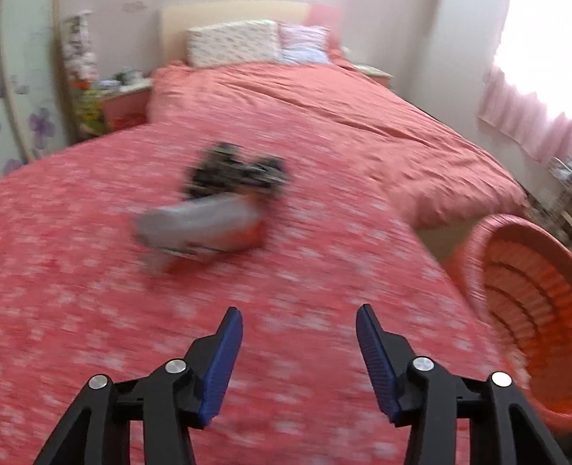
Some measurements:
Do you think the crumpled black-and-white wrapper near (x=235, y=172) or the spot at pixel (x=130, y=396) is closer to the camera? The spot at pixel (x=130, y=396)
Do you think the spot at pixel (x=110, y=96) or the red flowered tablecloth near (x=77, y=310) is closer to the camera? The red flowered tablecloth near (x=77, y=310)
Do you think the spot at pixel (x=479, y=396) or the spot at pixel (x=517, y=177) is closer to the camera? The spot at pixel (x=479, y=396)
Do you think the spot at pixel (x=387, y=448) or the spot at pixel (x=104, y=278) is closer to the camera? The spot at pixel (x=387, y=448)
